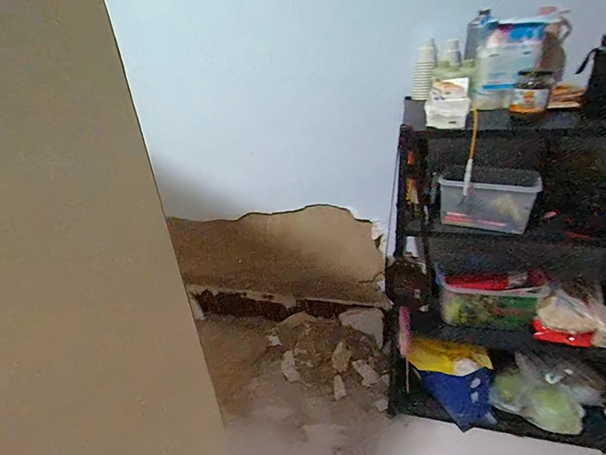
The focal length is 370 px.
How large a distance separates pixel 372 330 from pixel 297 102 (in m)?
1.078

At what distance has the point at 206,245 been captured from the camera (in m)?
1.839

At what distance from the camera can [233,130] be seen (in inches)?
64.08

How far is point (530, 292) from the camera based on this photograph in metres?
1.141

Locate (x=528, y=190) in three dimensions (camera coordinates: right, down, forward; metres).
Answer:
(0.554, -0.090, 0.906)

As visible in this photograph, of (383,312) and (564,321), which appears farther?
(383,312)

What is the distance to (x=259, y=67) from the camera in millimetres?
1537

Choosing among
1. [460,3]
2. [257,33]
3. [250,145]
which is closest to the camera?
[460,3]

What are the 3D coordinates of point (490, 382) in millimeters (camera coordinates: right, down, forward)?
(639, 529, 1260)

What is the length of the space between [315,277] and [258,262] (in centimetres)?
29.5

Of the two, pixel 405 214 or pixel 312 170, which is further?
pixel 312 170

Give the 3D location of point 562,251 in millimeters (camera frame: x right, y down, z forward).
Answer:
(734, 67, 1043)

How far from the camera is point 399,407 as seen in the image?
1.500m

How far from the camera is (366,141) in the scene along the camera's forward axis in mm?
1422

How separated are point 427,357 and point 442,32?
3.501 ft

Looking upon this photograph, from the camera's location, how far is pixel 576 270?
3.554ft

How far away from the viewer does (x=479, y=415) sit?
1.338 m

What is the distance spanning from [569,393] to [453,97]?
3.500 ft

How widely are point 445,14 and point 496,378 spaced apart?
1179mm

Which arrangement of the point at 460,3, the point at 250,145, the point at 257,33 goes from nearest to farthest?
the point at 460,3, the point at 257,33, the point at 250,145

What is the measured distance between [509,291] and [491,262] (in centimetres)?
10.4

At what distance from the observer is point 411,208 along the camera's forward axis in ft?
3.500

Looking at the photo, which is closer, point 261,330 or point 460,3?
point 460,3
